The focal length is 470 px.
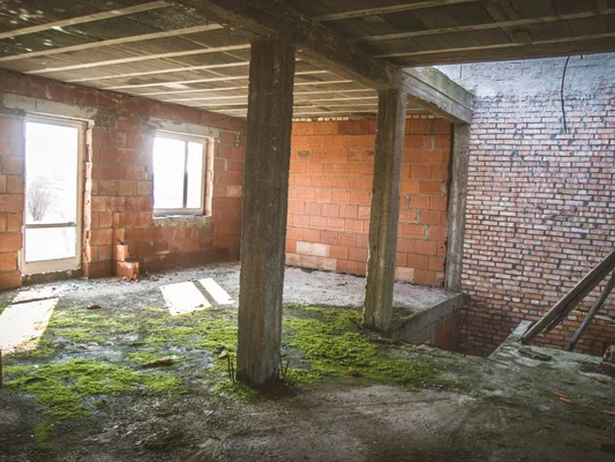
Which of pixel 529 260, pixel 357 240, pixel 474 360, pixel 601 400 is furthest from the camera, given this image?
pixel 357 240

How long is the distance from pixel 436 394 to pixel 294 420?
1143 millimetres

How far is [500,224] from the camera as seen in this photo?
6771mm

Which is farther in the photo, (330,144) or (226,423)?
(330,144)

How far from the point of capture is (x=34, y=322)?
14.7 ft

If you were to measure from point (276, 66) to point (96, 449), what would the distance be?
8.31 ft

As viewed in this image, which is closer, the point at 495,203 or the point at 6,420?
the point at 6,420

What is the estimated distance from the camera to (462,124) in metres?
6.88

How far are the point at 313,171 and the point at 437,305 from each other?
331cm

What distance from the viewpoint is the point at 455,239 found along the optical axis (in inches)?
278

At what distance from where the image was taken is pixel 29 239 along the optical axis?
6049 mm

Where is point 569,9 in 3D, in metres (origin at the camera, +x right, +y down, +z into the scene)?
(1.67, -1.41, 3.05)

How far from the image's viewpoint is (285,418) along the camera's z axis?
2.92 meters

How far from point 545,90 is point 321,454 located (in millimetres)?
5835

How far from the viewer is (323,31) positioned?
3631 mm

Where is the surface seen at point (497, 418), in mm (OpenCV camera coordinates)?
(1240, 1222, 3108)

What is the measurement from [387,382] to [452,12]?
8.78 ft

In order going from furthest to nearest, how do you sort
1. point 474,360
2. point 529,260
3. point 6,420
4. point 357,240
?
point 357,240, point 529,260, point 474,360, point 6,420

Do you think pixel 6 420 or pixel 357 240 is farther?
pixel 357 240

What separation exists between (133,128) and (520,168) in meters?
5.53

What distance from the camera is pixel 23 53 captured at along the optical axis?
4659mm

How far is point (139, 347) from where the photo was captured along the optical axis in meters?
4.03

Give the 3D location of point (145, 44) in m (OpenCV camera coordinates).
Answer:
(-1.42, -1.64, 4.14)
